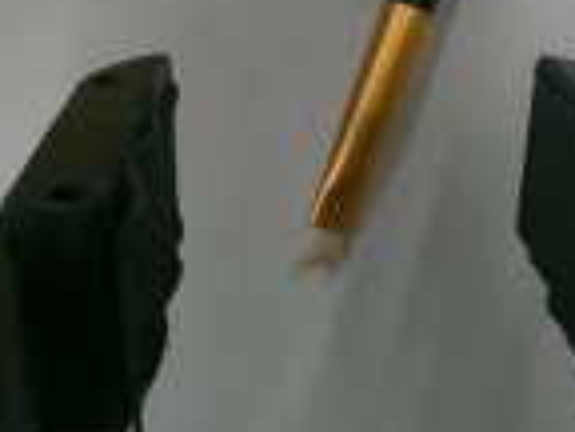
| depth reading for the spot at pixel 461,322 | 13.3 cm |
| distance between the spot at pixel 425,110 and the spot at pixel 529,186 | 3.1 cm |
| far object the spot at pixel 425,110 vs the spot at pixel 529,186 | The spot at pixel 425,110 |
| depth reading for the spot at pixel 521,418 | 13.1 cm |
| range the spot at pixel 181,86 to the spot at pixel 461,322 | 6.0 cm |
